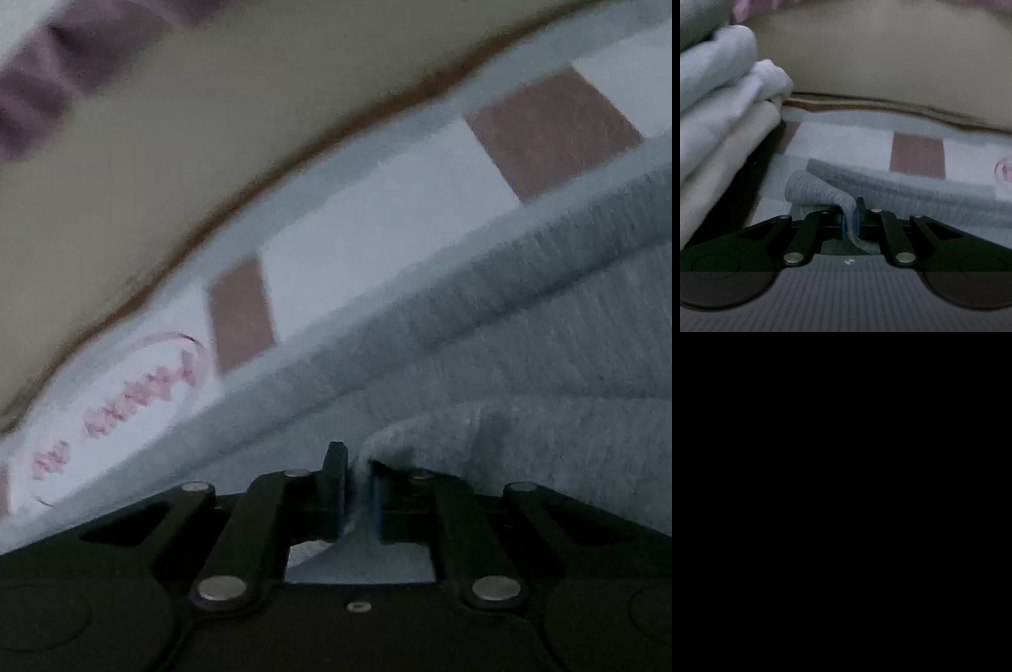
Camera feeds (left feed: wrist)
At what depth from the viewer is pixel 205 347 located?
0.262m

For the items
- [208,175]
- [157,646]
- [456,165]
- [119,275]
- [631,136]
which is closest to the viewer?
[157,646]

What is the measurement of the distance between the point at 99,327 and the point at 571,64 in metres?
0.376

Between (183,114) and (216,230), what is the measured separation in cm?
8.5

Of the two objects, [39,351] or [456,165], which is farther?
[39,351]

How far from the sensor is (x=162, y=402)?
272mm

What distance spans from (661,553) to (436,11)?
0.833ft

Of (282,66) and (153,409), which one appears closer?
(282,66)

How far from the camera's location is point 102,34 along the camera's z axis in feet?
0.519

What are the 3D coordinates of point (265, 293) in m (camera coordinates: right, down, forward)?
(-0.038, -0.023, 0.248)

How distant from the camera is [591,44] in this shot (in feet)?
0.603

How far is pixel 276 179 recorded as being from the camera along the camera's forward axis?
0.273 metres

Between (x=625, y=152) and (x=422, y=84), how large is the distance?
12.4 cm

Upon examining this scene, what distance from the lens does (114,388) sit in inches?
12.22

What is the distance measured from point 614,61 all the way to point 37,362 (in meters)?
0.517

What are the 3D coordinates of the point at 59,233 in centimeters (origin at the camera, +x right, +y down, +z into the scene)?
(-18.7, -7.0, 26.9)

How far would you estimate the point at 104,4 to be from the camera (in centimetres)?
14.3

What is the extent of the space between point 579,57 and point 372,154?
0.127 meters

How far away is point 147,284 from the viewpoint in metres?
0.321

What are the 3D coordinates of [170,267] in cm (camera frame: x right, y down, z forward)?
(-11.7, -4.8, 30.9)

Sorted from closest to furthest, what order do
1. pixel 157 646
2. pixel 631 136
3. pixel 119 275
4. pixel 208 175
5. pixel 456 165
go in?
1. pixel 157 646
2. pixel 631 136
3. pixel 456 165
4. pixel 208 175
5. pixel 119 275

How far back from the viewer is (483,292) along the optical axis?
17.5cm

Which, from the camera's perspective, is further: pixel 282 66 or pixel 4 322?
pixel 4 322
